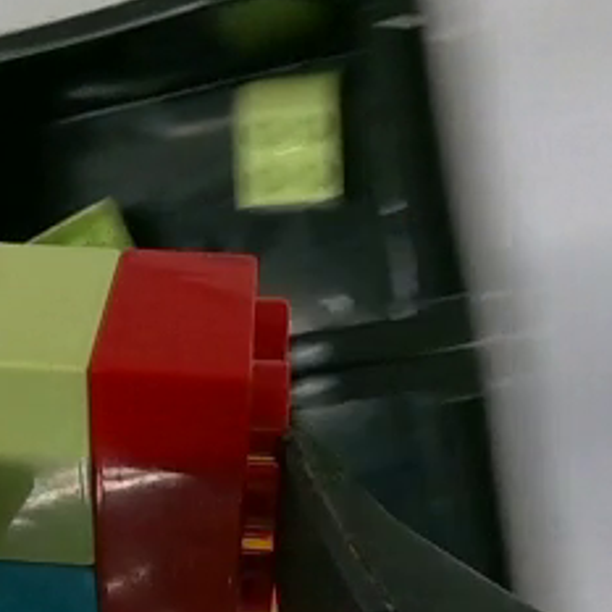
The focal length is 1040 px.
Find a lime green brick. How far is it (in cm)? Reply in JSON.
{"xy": [9, 369], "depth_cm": 12.2}
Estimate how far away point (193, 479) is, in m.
0.13
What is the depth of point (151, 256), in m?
0.14
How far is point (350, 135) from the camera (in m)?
0.36
